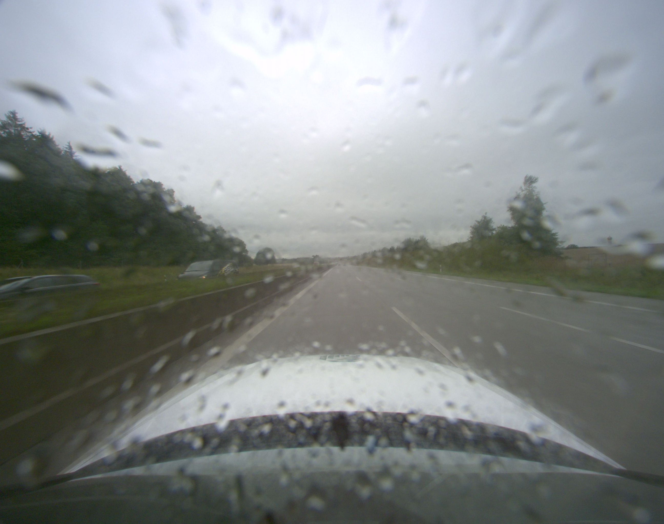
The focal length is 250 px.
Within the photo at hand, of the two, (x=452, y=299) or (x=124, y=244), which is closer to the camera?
(x=452, y=299)

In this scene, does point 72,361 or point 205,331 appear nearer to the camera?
point 72,361

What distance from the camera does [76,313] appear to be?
3.12 metres

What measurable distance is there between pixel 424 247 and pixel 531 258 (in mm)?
40994

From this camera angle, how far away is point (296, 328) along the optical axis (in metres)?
5.81

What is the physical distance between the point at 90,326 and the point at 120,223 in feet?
210

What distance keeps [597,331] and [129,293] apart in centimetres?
1013

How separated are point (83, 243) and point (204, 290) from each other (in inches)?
1858

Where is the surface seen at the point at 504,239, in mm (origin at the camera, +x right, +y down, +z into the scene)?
(24526, -3115, 36411)

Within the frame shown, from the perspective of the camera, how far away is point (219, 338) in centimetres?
516

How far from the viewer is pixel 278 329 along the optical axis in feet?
19.6

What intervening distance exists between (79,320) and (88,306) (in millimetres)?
1250

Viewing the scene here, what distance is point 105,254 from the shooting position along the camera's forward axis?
1581 inches

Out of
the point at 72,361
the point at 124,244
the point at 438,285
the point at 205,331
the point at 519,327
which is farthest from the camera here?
the point at 124,244

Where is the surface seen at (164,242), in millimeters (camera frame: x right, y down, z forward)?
(-38054, -3857, 54788)

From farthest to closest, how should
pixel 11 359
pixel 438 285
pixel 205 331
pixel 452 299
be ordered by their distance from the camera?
1. pixel 438 285
2. pixel 452 299
3. pixel 205 331
4. pixel 11 359

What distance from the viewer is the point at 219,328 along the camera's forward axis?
5389 millimetres

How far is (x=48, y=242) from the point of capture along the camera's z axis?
1368 inches

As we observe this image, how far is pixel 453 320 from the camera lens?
6336mm

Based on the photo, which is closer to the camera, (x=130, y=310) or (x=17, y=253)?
(x=130, y=310)

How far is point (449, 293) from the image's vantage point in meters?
11.8

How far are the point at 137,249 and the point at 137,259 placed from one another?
2.43 metres

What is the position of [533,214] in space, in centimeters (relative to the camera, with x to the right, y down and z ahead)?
(2531, -581, 3189)
